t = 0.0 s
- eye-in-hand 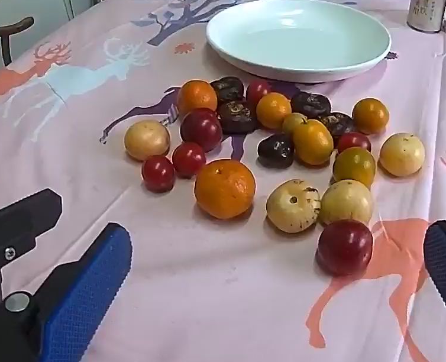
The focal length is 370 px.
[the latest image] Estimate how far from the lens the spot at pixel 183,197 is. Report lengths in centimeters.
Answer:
31.8 centimetres
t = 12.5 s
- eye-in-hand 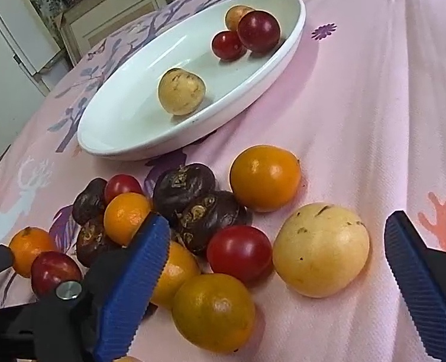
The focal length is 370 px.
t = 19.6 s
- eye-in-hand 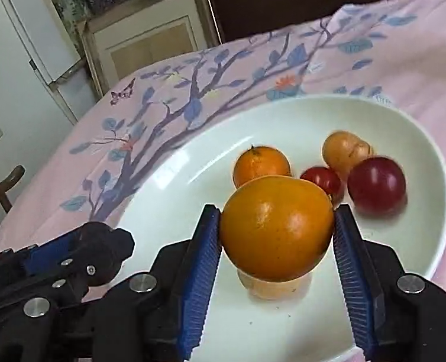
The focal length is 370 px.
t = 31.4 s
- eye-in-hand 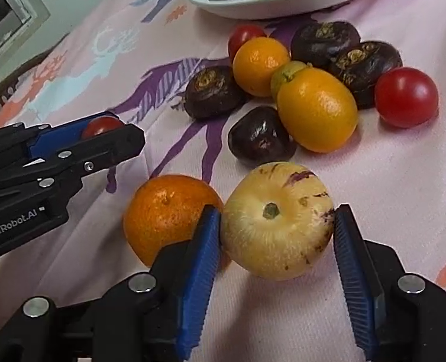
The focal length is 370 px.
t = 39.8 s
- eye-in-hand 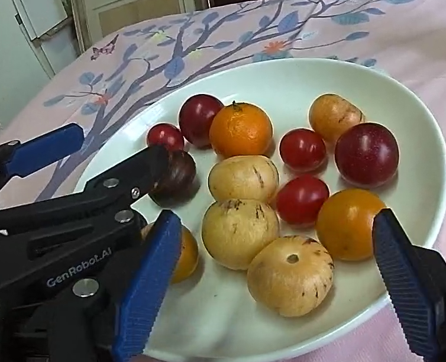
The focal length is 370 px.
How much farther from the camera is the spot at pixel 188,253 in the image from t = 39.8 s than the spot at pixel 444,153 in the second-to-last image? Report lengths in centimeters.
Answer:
6.1 centimetres
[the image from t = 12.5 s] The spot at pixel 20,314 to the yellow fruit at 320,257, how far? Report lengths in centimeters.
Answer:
11.0 centimetres
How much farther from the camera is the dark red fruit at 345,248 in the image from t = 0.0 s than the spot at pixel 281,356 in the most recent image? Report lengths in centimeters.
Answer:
10.6 centimetres
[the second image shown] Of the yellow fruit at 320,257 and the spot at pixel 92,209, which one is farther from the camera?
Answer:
The spot at pixel 92,209
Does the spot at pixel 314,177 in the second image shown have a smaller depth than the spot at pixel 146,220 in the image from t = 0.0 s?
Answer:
Yep
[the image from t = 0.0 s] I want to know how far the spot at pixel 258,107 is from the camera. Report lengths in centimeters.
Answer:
36.5 centimetres
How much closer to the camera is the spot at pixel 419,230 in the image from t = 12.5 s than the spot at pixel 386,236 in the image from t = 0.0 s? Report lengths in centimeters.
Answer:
12.0 centimetres
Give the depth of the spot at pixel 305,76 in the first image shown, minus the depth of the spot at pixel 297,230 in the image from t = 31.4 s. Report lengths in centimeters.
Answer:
28.3 centimetres
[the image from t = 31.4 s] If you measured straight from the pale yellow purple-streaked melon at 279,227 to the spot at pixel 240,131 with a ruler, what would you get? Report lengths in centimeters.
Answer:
8.0 centimetres
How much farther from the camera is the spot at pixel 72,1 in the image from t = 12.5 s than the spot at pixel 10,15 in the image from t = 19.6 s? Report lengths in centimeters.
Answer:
33.8 centimetres
